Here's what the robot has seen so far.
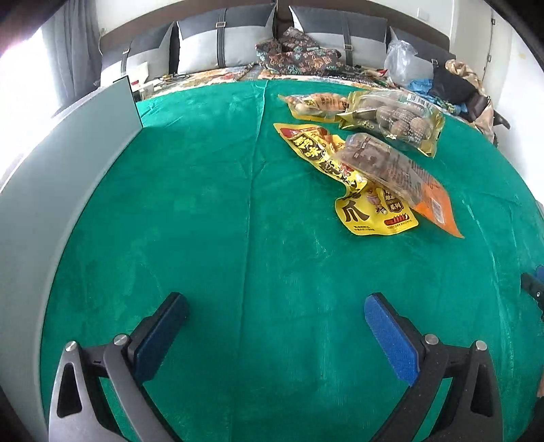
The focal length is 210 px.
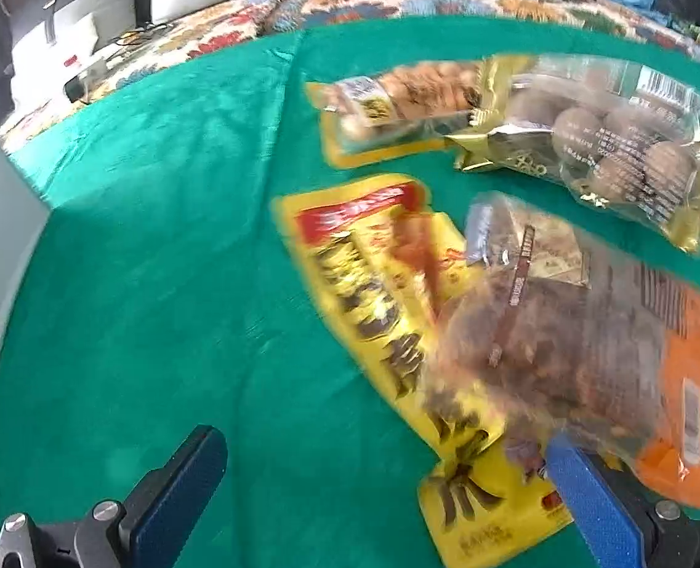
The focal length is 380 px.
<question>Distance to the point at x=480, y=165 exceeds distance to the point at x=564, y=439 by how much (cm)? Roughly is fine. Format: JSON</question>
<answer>{"estimate_cm": 8}</answer>
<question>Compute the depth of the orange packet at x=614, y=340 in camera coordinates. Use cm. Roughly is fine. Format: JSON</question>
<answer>{"estimate_cm": 9}</answer>
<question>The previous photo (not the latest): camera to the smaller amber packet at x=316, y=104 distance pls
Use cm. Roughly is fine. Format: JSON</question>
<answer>{"estimate_cm": 23}</answer>
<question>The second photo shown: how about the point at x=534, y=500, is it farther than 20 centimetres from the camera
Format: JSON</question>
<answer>{"estimate": false}</answer>
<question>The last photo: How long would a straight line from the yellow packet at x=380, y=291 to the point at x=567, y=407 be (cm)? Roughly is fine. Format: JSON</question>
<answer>{"estimate_cm": 7}</answer>
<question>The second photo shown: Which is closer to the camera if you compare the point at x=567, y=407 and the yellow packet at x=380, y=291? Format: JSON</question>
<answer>{"estimate": "point at x=567, y=407"}</answer>
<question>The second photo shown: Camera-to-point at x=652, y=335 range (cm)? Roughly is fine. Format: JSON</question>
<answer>{"estimate_cm": 9}</answer>
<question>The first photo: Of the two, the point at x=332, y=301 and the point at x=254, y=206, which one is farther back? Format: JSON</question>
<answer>{"estimate": "point at x=254, y=206"}</answer>
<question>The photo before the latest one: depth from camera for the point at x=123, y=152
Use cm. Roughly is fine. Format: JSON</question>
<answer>{"estimate_cm": 21}</answer>
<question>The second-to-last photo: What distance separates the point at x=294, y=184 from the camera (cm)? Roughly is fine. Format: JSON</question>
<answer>{"estimate_cm": 16}</answer>
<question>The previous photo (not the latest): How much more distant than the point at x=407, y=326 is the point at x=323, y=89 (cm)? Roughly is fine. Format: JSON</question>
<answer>{"estimate_cm": 26}</answer>
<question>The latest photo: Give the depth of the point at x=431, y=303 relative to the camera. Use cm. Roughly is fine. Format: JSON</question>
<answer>{"estimate_cm": 12}</answer>
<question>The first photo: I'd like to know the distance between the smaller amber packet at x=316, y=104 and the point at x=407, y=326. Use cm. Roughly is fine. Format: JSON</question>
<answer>{"estimate_cm": 26}</answer>
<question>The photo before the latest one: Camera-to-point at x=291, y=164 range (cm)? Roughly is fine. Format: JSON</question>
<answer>{"estimate_cm": 18}</answer>
